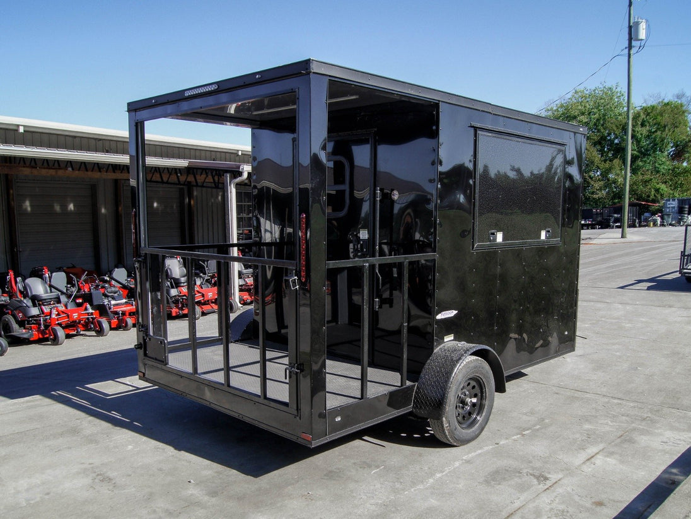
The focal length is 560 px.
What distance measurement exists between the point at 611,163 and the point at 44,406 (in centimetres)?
4290

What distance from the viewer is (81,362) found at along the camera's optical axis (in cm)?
754

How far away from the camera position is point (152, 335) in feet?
15.8

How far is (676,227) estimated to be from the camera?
37938mm

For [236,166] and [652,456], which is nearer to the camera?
[652,456]

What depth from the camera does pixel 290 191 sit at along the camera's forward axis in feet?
17.8

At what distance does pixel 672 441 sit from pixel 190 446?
403 centimetres

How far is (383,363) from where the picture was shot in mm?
5047

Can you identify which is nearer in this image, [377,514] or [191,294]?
[377,514]

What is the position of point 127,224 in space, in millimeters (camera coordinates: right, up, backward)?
(-5751, 929, -14656)

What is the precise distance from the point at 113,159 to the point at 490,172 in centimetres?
812

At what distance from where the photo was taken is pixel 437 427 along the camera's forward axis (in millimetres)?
4324

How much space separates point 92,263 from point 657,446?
13.1m

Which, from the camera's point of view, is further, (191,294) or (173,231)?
(173,231)

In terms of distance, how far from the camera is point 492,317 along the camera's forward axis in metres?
5.07

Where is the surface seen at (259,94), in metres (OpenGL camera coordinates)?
(-0.58, 1.11, -3.73)

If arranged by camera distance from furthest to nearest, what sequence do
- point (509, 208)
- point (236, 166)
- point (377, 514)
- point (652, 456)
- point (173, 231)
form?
point (173, 231), point (236, 166), point (509, 208), point (652, 456), point (377, 514)

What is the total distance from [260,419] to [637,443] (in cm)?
315

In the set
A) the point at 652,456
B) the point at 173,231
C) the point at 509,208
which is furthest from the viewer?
the point at 173,231

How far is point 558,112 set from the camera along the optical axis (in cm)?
4425

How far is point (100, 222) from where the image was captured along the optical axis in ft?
46.2

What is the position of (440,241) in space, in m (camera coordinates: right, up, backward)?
(0.76, 0.14, -4.46)

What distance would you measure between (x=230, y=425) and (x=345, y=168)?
2605 millimetres
